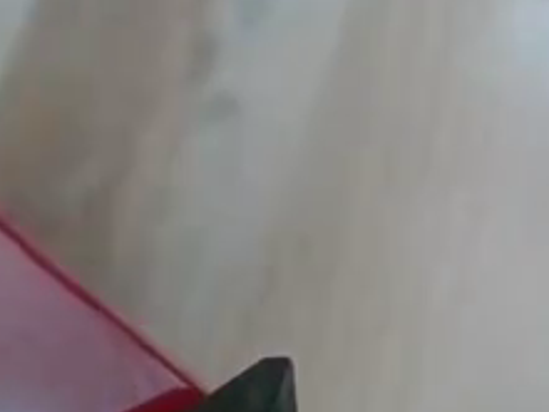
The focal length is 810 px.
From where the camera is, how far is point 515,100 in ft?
0.471

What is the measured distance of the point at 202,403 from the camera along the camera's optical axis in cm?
9.0

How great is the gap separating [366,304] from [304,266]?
0.014 metres

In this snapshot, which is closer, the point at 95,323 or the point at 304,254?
the point at 95,323

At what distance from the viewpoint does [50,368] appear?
0.259 ft

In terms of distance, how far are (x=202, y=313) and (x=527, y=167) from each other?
0.068 meters

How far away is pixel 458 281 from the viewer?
14.3 centimetres

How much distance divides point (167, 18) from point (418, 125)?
4.5 centimetres

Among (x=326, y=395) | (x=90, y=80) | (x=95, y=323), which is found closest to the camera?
(x=95, y=323)

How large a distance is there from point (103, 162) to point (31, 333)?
0.123 ft

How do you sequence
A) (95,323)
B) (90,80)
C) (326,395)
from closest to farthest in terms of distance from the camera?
(95,323)
(90,80)
(326,395)

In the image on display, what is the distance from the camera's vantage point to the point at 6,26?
0.337ft

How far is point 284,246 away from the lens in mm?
125

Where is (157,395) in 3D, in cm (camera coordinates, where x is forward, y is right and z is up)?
(9.0, -1.2, -2.1)

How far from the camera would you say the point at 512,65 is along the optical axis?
0.467 ft

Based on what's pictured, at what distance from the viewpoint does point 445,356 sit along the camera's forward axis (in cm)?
14.4

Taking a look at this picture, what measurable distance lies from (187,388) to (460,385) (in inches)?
2.87

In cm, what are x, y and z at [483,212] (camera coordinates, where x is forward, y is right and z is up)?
(14.4, 3.8, -0.1)

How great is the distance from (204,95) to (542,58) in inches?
2.66

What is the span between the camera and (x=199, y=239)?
4.64 inches

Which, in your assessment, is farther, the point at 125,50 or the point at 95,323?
the point at 125,50

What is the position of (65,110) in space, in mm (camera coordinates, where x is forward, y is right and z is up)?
(107, -26, 12)
